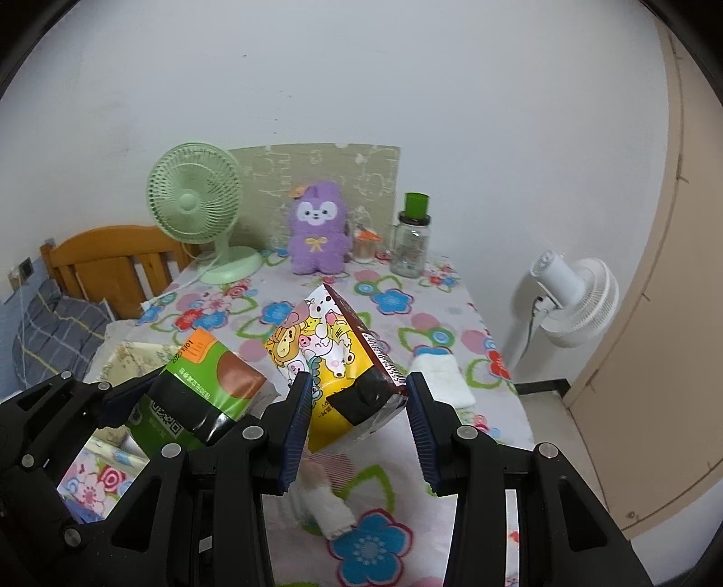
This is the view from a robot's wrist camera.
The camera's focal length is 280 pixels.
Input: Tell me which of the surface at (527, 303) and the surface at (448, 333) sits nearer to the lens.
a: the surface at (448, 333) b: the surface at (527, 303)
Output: a
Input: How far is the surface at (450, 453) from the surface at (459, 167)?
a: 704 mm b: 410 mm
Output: a
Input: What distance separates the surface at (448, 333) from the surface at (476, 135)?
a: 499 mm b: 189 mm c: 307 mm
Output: a
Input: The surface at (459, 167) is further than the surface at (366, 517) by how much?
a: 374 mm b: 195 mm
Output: a
